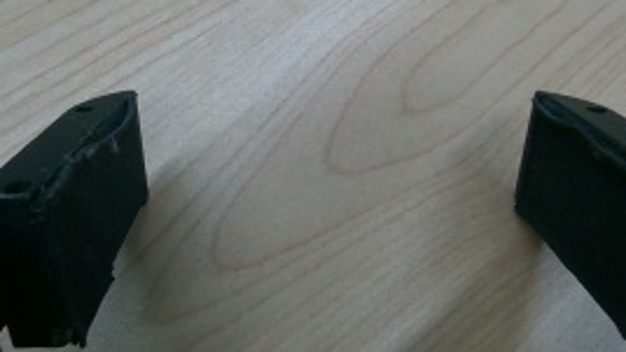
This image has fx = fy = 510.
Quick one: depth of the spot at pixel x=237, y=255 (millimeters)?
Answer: 99 mm or so.
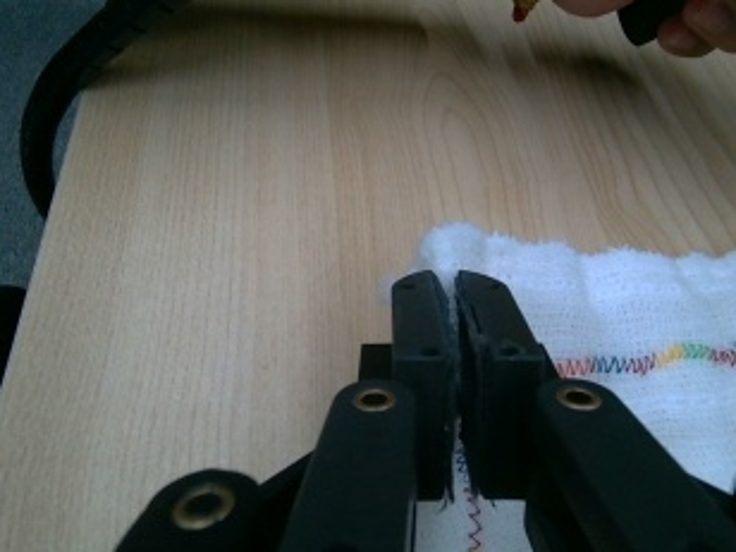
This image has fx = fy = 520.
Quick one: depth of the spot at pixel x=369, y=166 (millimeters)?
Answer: 176 mm or so.
